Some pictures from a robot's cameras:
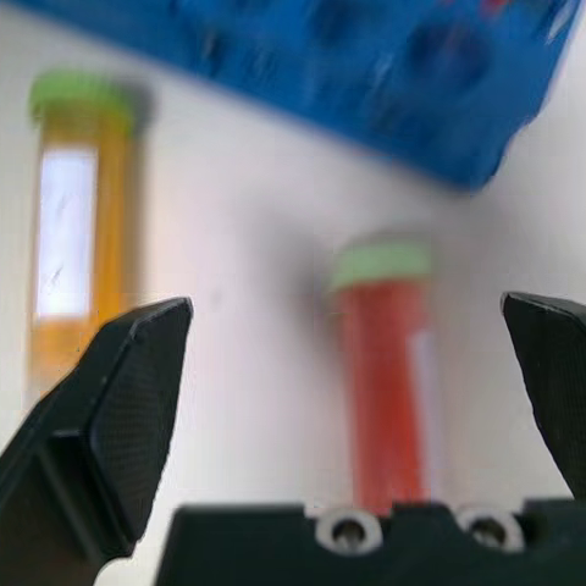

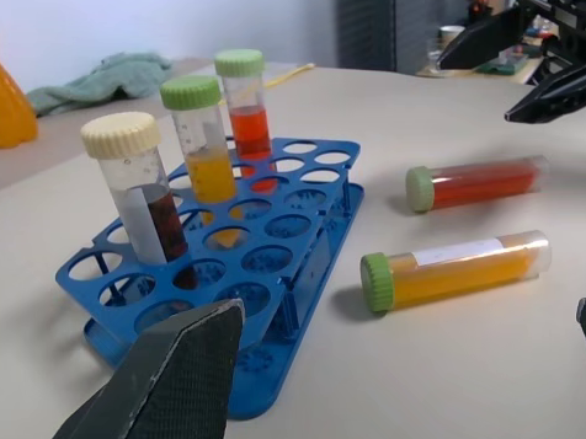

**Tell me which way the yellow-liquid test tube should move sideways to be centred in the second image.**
left

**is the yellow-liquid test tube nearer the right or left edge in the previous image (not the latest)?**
left

